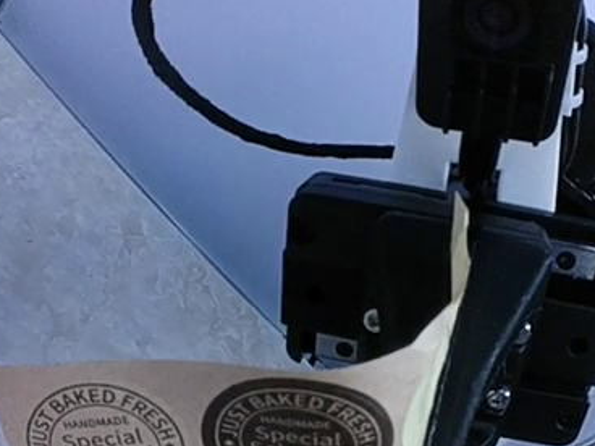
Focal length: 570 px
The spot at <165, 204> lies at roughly 27.1 inches from the camera.
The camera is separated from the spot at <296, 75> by 24.8 inches.
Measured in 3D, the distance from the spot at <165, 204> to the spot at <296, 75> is 8.7 inches.
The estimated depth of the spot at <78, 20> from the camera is 27.5 inches.
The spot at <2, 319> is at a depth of 15.8 inches.
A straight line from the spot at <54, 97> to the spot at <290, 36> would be 11.5 inches long.
